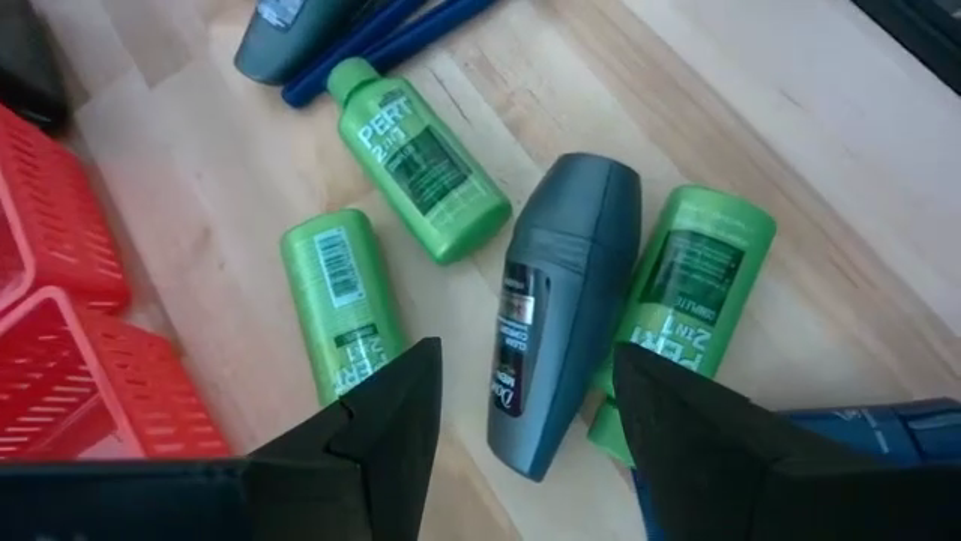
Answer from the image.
Report the distance the basket at pixel (75, 411) lies ahead of the fingertips along the gripper's heading. No need to be exact.

Roughly 9 centimeters

What is the cap at pixel (355, 72)'s position relative to the fingertips, in the tool frame? No need to be exact.

7 centimeters left, 7 centimeters up, 13 centimeters forward

Quick one: is the basket at pixel (75, 411) leftward of the tool tip? Write 1 for yes and 0 for no.

1

